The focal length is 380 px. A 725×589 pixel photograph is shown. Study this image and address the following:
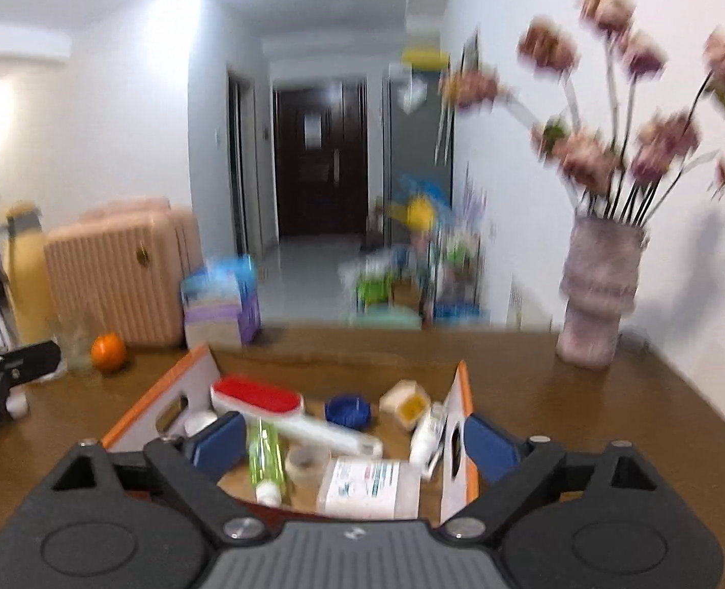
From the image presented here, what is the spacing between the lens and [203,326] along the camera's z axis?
577mm

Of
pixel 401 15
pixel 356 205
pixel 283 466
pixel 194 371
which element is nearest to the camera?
pixel 283 466

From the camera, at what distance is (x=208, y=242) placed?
3023 mm

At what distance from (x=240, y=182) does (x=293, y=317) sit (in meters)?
1.88

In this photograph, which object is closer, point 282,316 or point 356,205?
point 282,316

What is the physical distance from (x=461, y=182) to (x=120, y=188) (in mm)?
2677

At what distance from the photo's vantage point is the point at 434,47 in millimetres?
3069

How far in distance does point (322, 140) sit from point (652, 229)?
4436 mm

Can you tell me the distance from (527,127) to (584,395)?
48.02 inches

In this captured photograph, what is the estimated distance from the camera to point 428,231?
246.5 cm

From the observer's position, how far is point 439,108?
9.053 feet

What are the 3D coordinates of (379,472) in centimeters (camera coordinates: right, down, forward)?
(1.5, 15.2, 29.9)

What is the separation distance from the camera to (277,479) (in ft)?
1.08

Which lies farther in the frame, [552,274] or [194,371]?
[552,274]

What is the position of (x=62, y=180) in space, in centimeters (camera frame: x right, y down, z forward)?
(-268.8, -111.0, 250.6)

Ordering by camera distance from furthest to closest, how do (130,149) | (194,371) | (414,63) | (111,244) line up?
(414,63) → (130,149) → (111,244) → (194,371)

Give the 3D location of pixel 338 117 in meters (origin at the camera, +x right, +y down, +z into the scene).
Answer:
(-0.289, -2.232, 4.399)

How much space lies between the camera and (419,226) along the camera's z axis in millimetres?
2645

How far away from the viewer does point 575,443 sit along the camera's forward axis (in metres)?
0.37

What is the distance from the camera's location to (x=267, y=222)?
180.72 inches

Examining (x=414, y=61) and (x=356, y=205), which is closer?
(x=414, y=61)

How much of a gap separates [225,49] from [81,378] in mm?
3544

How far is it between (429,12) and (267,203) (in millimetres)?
2939
